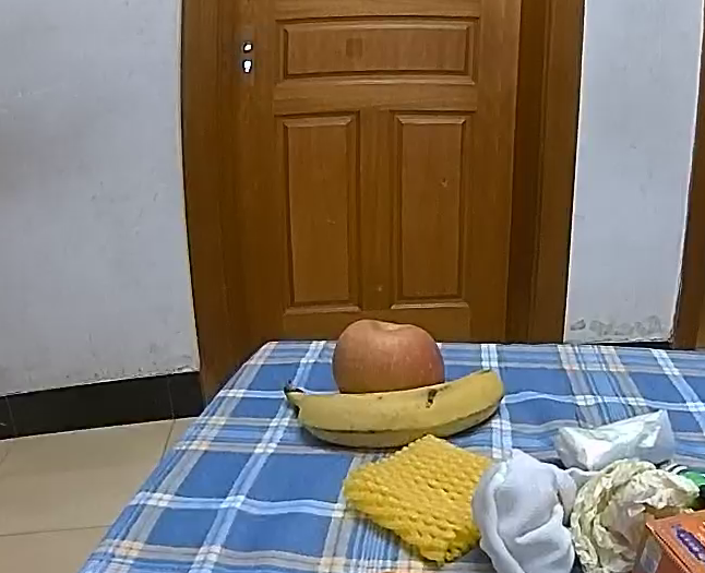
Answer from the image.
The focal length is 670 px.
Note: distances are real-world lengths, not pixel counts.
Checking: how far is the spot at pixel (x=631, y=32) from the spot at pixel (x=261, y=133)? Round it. My estimate is 1.0 meters.
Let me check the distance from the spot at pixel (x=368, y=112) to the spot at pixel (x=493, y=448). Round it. Approximately 1.6 meters.
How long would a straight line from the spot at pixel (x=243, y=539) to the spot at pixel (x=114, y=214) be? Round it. Just about 1.4 meters.
